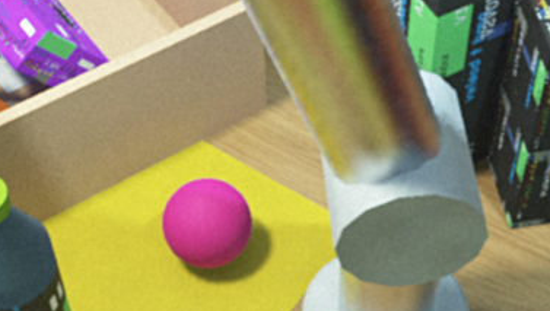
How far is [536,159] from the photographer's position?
2.822 ft

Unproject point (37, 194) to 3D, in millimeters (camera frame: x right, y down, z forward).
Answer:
(-178, 30, 913)

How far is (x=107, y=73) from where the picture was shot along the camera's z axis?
0.872 metres

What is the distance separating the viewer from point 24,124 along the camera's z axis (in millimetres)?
856

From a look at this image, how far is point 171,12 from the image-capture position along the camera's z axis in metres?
1.071

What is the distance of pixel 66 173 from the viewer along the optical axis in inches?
36.05

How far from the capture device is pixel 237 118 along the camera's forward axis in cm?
99.7

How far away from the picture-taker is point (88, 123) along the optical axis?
89.4 centimetres

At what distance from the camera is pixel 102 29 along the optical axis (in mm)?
1069

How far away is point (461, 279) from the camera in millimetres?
895

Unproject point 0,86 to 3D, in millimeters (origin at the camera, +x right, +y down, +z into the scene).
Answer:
(-230, -57, 1027)
